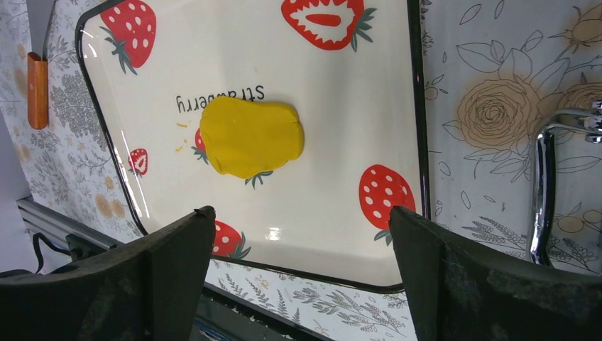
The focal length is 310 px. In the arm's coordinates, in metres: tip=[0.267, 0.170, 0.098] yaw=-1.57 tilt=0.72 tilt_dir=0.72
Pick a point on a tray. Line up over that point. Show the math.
Tray: pixel (355, 106)
Spot straight below the gripper: (366, 160)
Offset right in the image ≈ -0.011 m
Offset up in the image ≈ 0.038 m
Image right, in the arm's axes = (cos(yaw), sin(yaw)) = (cos(-1.57), sin(-1.57)) = (0.001, -1.000)
Image up, in the arm's axes = (-sin(yaw), cos(yaw)) = (1.000, 0.001)
Move = offset right * image right + offset up * image up = -0.011 * (0.001, -1.000) + 0.038 * (1.000, 0.001) = (0.038, 0.011) m
Goal = tip + move = (0.267, 0.170) + (0.038, 0.011) = (0.305, 0.181) m
Distance to move = sqrt(0.038^2 + 0.011^2) = 0.040 m
Lined up before the move (within 0.02 m)? 0.040 >= 0.02, so no
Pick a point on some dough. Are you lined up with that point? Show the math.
Dough: pixel (250, 137)
Spot straight below the gripper: (366, 160)
Offset right in the image ≈ -0.102 m
Offset up in the image ≈ 0.007 m
Image right, in the arm's axes = (cos(yaw), sin(yaw)) = (cos(-1.57), sin(-1.57)) = (0.001, -1.000)
Image up, in the arm's axes = (-sin(yaw), cos(yaw)) = (1.000, 0.001)
Move = offset right * image right + offset up * image up = -0.102 * (0.001, -1.000) + 0.007 * (1.000, 0.001) = (0.007, 0.102) m
Goal = tip + move = (0.267, 0.170) + (0.007, 0.102) = (0.274, 0.272) m
Distance to move = sqrt(0.007^2 + 0.102^2) = 0.102 m
Lined up (within 0.02 m)? 0.102 >= 0.02, so no
